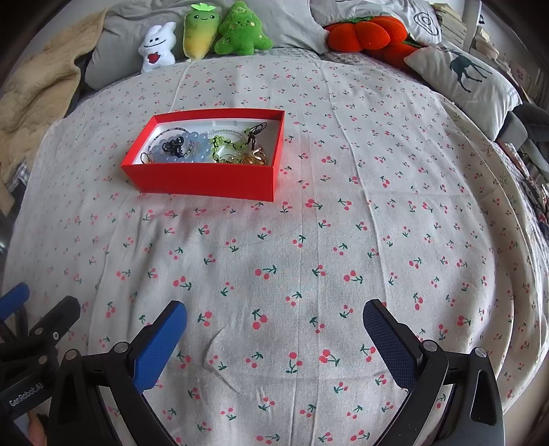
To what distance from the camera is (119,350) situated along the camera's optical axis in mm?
58

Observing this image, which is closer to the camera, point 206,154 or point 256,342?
point 256,342

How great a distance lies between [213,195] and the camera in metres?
0.223

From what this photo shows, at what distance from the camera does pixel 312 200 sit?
0.729 feet

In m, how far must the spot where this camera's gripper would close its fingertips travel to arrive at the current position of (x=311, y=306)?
0.057

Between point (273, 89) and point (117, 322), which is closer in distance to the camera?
point (117, 322)

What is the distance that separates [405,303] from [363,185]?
5.67 inches

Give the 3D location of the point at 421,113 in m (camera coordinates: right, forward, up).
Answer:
(0.313, 0.310, 0.274)

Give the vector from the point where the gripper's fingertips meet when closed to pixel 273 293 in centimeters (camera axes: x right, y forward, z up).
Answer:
(-0.3, 4.8, -0.8)

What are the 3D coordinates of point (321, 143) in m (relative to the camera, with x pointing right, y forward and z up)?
(0.061, 0.256, 0.130)

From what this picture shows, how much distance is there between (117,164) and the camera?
0.794 feet

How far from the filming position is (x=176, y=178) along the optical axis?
0.657 ft

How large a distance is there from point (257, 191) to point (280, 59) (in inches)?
14.86

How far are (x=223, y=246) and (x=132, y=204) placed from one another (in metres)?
0.140

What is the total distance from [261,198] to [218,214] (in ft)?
0.159

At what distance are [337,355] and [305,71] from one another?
1.565 feet

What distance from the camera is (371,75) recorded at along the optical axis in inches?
13.39

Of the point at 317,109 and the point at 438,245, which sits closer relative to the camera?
the point at 438,245

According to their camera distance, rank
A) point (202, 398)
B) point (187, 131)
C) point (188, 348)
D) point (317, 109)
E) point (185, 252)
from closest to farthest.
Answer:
point (202, 398) < point (188, 348) < point (185, 252) < point (187, 131) < point (317, 109)

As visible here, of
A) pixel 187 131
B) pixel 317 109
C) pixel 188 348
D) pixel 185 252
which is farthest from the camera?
pixel 317 109

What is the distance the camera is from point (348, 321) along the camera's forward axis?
16.5cm

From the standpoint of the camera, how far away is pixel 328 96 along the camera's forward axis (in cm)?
31.9

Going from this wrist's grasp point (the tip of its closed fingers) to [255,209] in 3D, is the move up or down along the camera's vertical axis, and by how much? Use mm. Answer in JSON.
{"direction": "up", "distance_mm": 69}

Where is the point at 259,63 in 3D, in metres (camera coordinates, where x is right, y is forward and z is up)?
(-0.034, 0.324, 0.372)

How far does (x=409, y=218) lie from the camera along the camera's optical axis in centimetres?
21.4

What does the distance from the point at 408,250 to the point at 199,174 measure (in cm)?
23.1

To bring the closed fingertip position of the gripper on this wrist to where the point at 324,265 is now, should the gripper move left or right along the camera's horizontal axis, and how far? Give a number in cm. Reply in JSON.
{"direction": "right", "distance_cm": 4.3}
